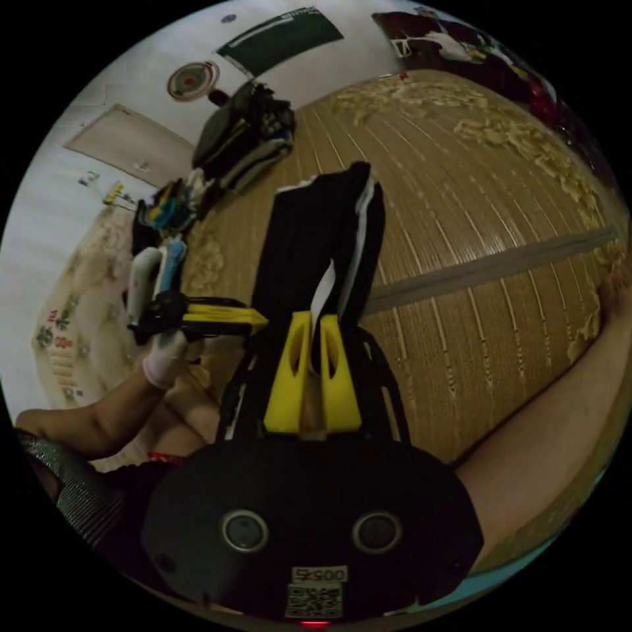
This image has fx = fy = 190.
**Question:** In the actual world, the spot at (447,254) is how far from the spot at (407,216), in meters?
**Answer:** ~0.117 meters

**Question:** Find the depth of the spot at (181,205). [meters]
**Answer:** Depth: 0.851 meters.

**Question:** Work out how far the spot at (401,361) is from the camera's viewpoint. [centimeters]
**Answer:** Estimated at 28.5 centimeters.

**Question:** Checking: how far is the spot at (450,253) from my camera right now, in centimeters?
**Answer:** 26.5 centimeters, roughly.

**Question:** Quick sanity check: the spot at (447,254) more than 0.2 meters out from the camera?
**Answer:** yes

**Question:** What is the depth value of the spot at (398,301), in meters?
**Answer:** I'd say 0.302 meters.

